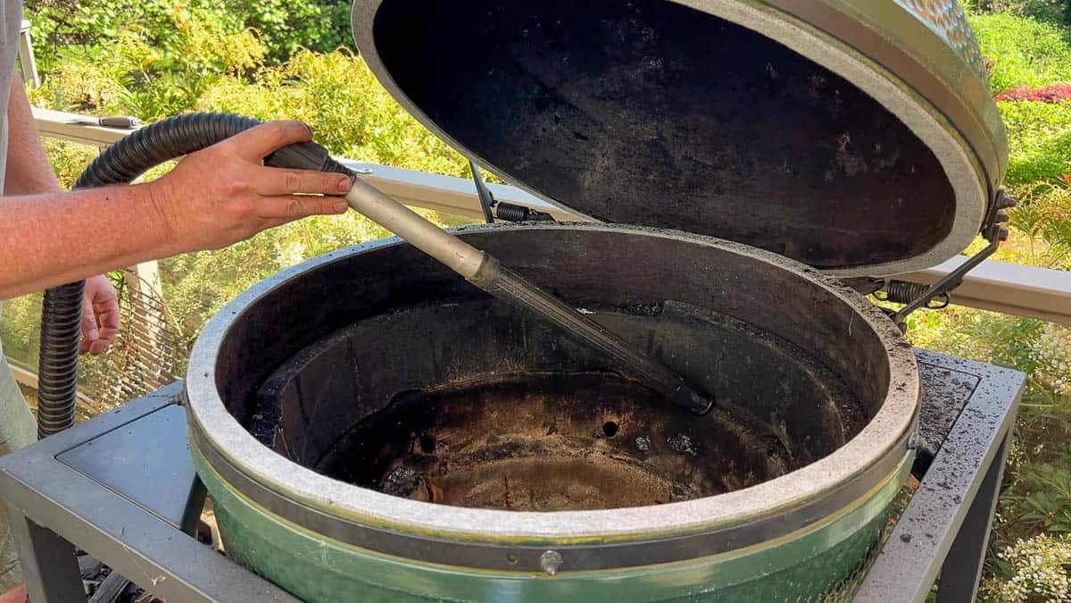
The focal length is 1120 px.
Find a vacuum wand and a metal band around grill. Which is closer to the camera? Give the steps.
Vacuum wand: pixel (493, 275), depth: about 115.9 cm
Metal band around grill: pixel (574, 553), depth: about 82.0 cm
Comparison: 82.0 < 115.9
Answer: metal band around grill
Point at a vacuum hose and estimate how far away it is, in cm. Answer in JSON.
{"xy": [124, 174], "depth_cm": 114.8}
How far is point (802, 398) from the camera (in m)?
1.226
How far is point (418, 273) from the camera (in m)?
1.361
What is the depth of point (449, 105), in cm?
135.9
